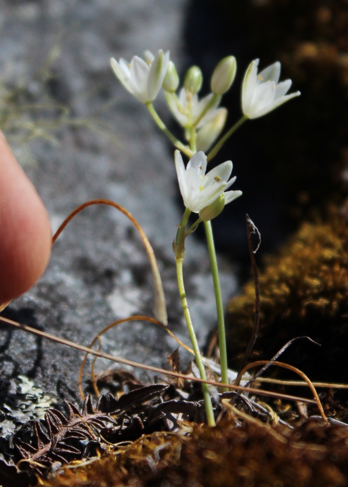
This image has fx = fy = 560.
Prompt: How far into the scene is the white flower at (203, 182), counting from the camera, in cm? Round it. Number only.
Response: 10

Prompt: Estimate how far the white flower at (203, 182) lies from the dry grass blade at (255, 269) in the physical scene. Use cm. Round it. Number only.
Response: 2

